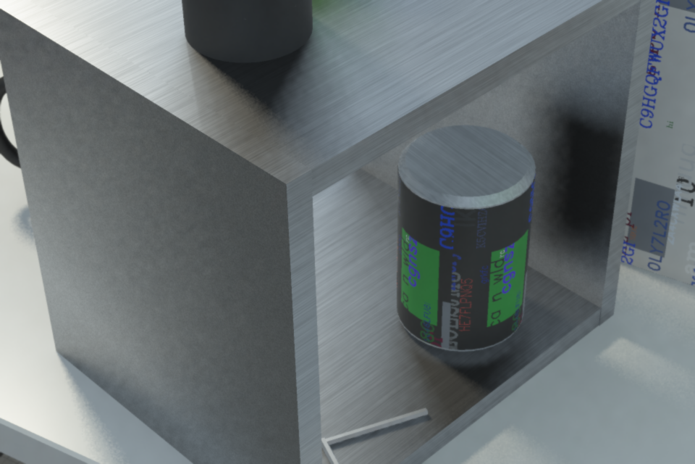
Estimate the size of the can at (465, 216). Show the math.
Real size ≈ 12.6 cm
Opposite edges: (464, 351), (467, 125)
Size in the image = √((467 − 464)² + (351 − 125)²) = 226 px
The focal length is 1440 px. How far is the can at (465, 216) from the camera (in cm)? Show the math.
Depth = focal length × real size / size in the image = 1440 × 12.6 / 226 = 80.3 cm
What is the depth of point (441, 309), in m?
0.794
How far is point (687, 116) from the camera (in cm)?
81.3
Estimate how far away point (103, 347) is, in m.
0.788
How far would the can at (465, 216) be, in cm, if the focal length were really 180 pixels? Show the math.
Depth = focal length × real size / size in the image = 180 × 12.6 / 226 = 10.0 cm
